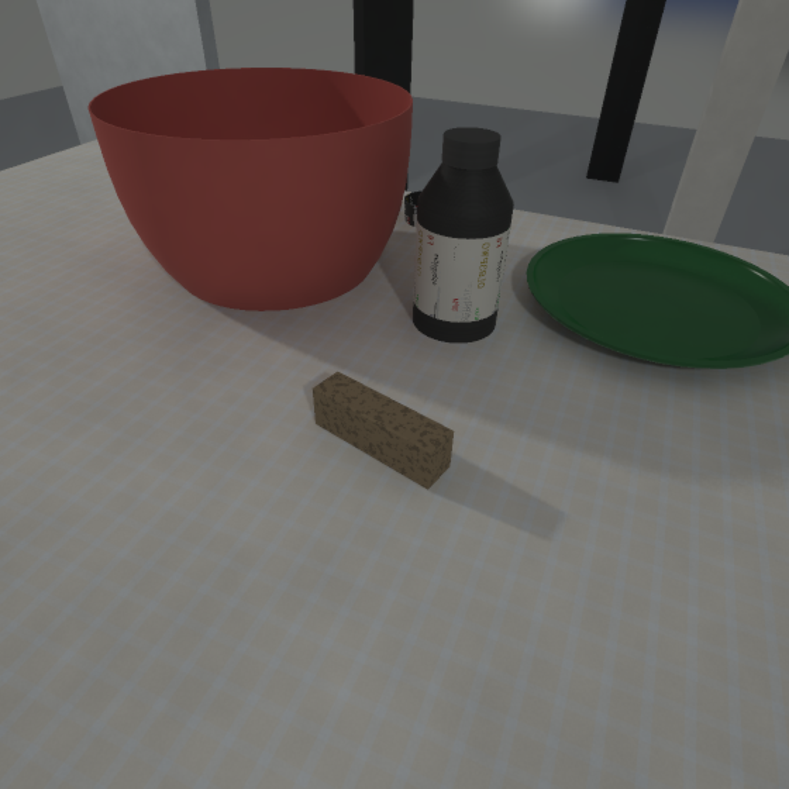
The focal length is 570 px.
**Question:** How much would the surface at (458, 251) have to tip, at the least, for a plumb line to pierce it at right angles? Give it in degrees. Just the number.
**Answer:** 90

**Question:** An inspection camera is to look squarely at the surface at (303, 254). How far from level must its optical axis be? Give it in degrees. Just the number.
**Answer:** 14

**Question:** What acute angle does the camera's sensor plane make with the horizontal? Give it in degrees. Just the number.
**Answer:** 51

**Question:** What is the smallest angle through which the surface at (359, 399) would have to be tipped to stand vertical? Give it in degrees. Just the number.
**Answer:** 90

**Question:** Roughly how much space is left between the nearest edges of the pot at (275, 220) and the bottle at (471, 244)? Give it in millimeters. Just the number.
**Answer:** 25

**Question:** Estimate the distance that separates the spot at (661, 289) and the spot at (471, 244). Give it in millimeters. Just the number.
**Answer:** 172

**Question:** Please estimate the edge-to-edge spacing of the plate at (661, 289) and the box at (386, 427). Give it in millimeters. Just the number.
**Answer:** 126

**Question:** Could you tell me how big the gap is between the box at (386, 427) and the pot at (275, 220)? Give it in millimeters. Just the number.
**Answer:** 88

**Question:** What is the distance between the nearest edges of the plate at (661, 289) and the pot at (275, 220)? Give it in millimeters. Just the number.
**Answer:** 95

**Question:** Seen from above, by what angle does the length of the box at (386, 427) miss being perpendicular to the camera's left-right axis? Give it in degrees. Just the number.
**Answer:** 53

